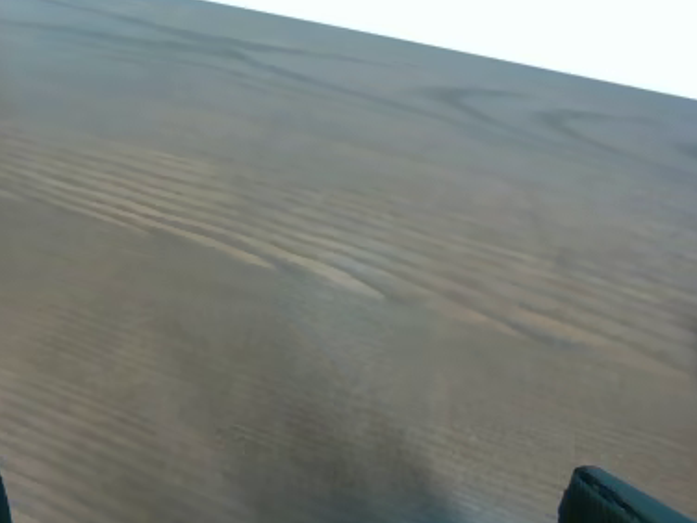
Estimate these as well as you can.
Please report the distance between the lens and the surface at (x=360, y=290). In cm, please.
32.6 centimetres
Depth to the surface at (x=67, y=444), please. In cm, please.
23.3 centimetres
From where this photo was taken, how far away is the surface at (x=646, y=229)? In cm, please.
40.9 centimetres
What's the depth of the surface at (x=382, y=394) in this frame? In cm, please.
27.8 centimetres
